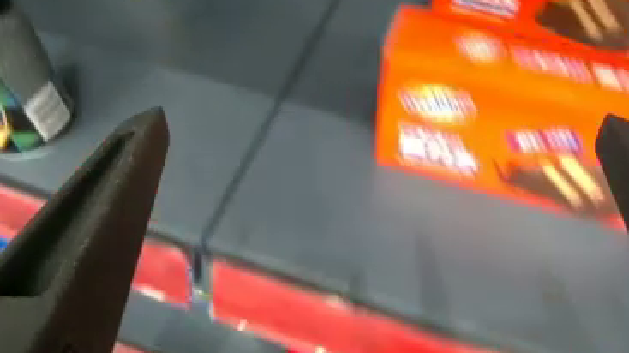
Under 600 mm from the camera, the spot at (256, 131)? Return a boolean. Answer: True
The spot at (287, 168) — depth, in millimeters? Roughly is fine. Answer: 356 mm.
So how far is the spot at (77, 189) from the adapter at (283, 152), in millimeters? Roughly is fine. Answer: This photo doesn't show any adapter.
